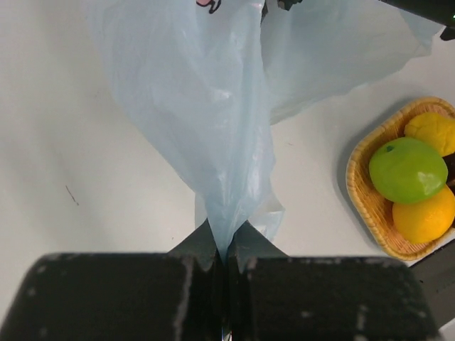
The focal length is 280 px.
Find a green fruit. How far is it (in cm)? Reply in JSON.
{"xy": [408, 170], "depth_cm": 31.6}
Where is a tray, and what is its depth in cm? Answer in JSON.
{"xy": [373, 207], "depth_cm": 37.5}
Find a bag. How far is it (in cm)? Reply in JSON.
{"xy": [188, 77], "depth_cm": 10.7}
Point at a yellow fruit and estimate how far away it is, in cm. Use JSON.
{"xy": [421, 222], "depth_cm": 34.2}
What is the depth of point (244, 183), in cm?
10.0
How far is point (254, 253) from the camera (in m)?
0.080
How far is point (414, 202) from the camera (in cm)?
33.4
